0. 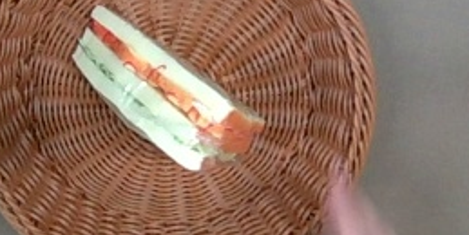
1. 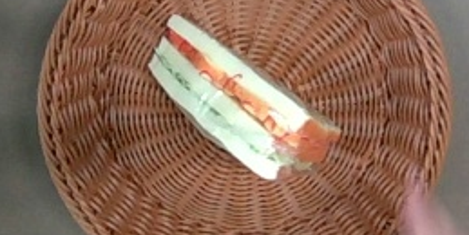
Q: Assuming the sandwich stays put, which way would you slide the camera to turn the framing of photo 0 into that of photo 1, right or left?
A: Left
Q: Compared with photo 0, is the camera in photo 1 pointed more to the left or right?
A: Left
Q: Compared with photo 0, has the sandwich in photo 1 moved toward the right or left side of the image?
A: Right
